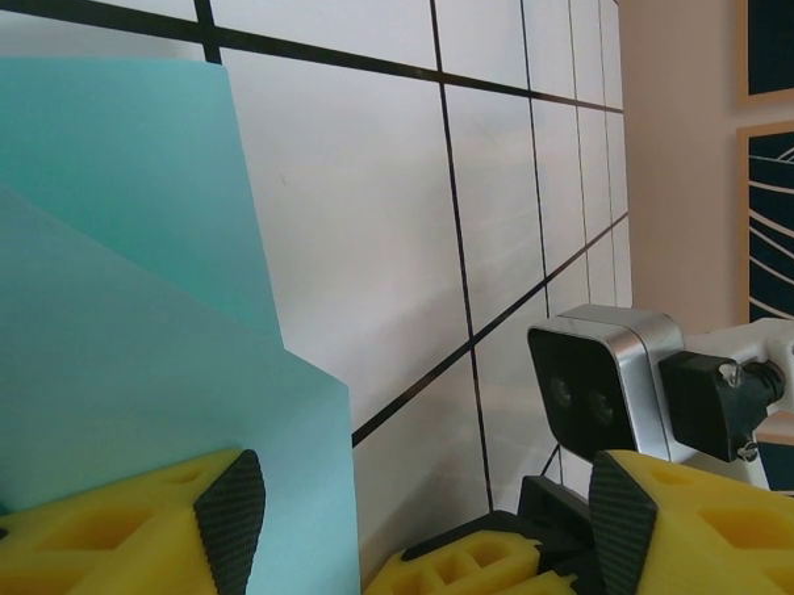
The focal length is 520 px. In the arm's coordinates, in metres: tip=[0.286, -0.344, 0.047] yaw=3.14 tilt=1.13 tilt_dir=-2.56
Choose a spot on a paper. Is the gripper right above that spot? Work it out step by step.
Paper: pixel (145, 360)
Going straight down, the gripper lands at: (293, 450)
Error right in the picture ≈ -0.032 m
Error up in the picture ≈ 0.021 m
Picture right, in the arm's axes = (cos(yaw), sin(yaw)) = (cos(3.14), sin(3.14)) = (-1.000, 0.002)
Picture up, in the arm's axes = (-sin(yaw), cos(yaw)) = (-0.002, -1.000)
Move = error right × picture right + error up × picture up = -0.032 × (-1.000, 0.002) + 0.021 × (-0.002, -1.000) = (0.032, -0.021) m
Target = tip + move = (0.286, -0.344) + (0.032, -0.021) = (0.318, -0.365) m
Length of the move = √(0.032² + (-0.021)²) = 0.038 m
Lined up (within 0.02 m)? 0.038 ≥ 0.02, so no
